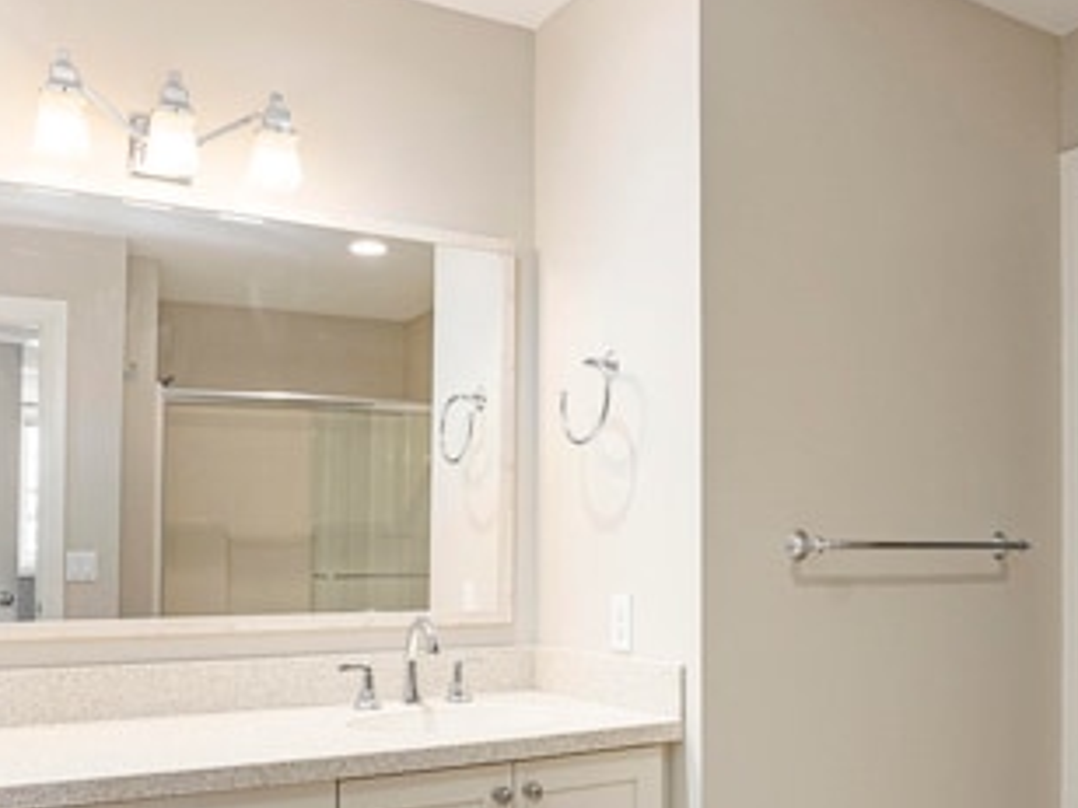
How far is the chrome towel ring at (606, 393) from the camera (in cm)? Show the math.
Opposite edges: (594, 354), (576, 447)
Physical size: about 20.3 cm
Apparent size = sqrt((594 - 576)^2 + (447 - 354)^2) = 95 px
Focal length: about 1150 px
Distance = focal length * physical size / apparent size = 1150 * 20.3 / 95 = 245.7 cm
